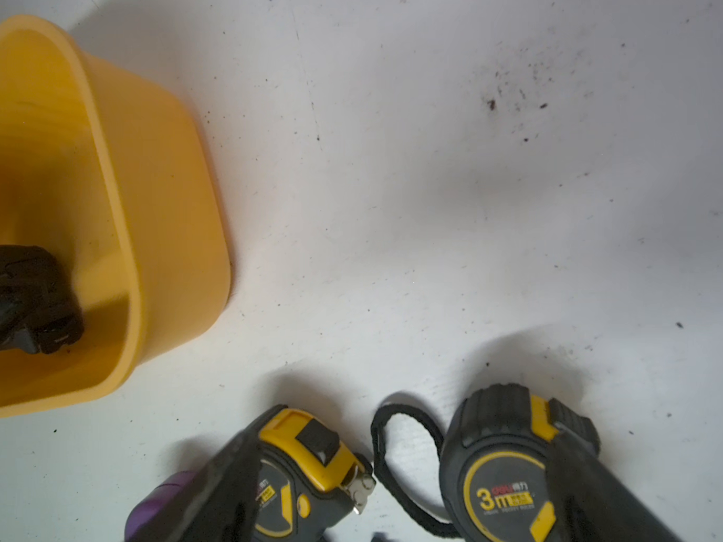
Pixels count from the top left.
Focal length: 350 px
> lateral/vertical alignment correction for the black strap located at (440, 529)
right 2.1cm; down 10.8cm
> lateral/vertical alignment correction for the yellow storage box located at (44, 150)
left 24.6cm; up 3.7cm
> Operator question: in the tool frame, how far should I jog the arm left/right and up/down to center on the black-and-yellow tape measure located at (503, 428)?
right 3.9cm; down 2.6cm
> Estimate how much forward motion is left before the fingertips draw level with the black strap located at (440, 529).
3.8cm
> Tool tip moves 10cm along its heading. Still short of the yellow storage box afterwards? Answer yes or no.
yes
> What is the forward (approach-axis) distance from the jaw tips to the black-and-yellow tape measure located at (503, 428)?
2.8cm
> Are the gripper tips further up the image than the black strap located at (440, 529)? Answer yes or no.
yes
